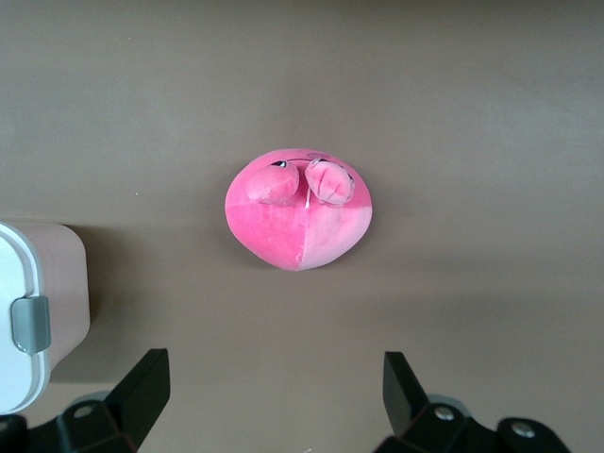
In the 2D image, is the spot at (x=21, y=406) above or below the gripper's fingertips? below
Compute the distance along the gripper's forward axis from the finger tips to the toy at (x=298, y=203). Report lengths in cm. 24.5
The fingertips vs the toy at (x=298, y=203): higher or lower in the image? lower
